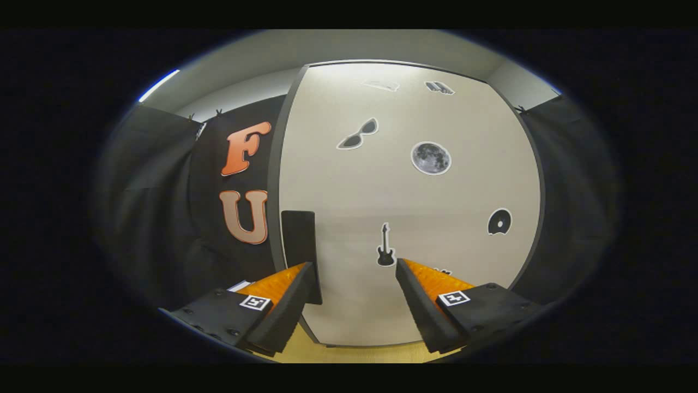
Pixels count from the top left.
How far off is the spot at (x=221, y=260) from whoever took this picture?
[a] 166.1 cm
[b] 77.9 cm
[b]
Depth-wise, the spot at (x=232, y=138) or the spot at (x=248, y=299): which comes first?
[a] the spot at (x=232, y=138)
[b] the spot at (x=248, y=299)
[b]
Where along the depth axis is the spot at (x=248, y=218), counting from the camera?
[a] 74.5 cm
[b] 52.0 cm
[a]
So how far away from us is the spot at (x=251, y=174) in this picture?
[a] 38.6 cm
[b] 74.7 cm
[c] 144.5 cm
[b]
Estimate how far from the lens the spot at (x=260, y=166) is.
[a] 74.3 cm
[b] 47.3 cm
[a]
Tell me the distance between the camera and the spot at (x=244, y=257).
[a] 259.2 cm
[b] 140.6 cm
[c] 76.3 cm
[c]
